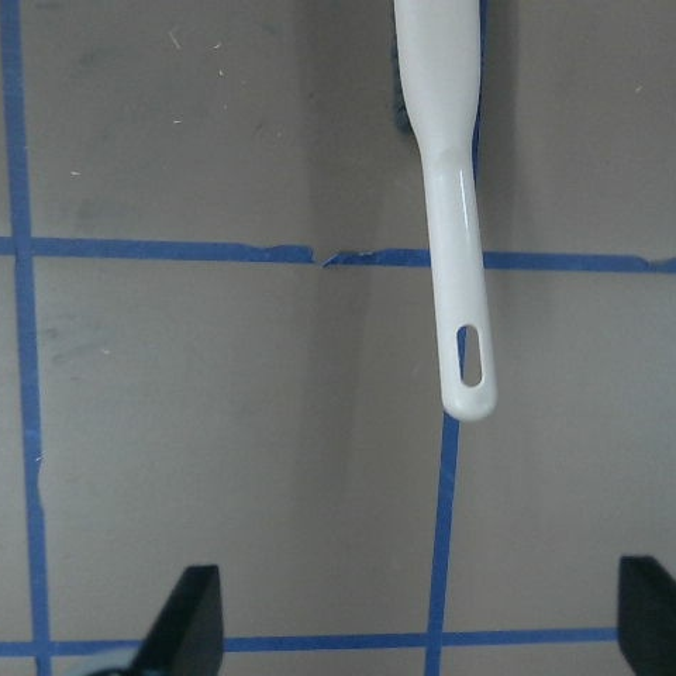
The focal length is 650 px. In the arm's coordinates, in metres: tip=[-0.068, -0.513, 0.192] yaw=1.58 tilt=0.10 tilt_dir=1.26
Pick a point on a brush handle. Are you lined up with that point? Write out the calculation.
Brush handle: at (440, 55)
Going straight down, the gripper lands at: (355, 394)
Offset right in the image ≈ 0.036 m
Offset up in the image ≈ 0.163 m
Image right, in the arm's axes = (cos(yaw), sin(yaw)) = (cos(1.58), sin(1.58)) = (-0.009, 1.000)
Image up, in the arm's axes = (-sin(yaw), cos(yaw)) = (-1.000, -0.009)
Move = offset right · image right + offset up · image up = 0.036 · (-0.009, 1.000) + 0.163 · (-1.000, -0.009) = (-0.163, 0.035) m
Target = tip + move = (-0.068, -0.513) + (-0.163, 0.035) = (-0.231, -0.478) m
Length of the move = √((-0.163)² + 0.035²) = 0.167 m
Lined up (within 0.02 m)? 0.167 ≥ 0.02, so no
